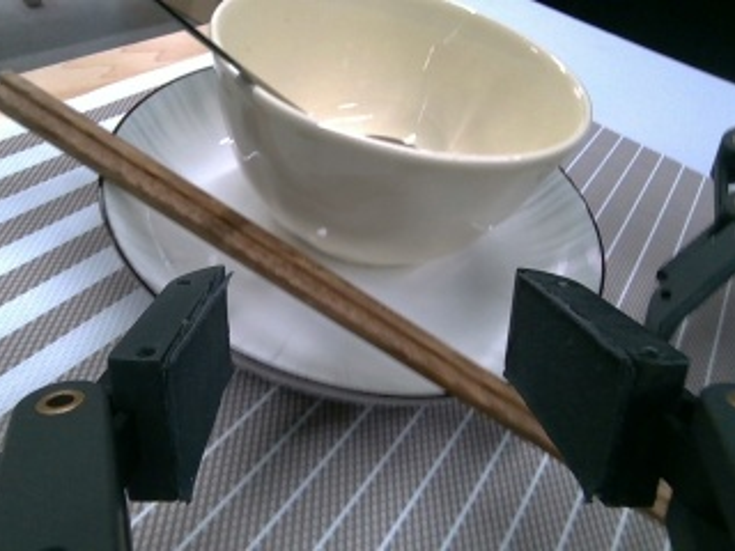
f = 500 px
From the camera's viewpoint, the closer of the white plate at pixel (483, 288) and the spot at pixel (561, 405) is the spot at pixel (561, 405).
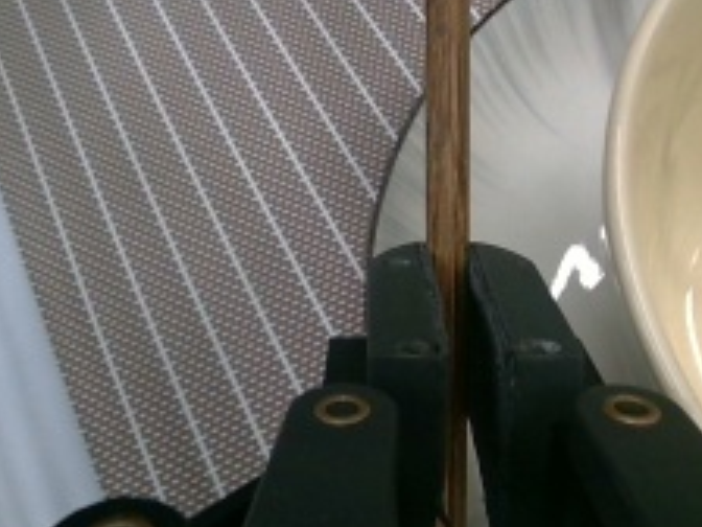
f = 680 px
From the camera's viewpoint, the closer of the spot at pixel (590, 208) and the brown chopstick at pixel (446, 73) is the brown chopstick at pixel (446, 73).
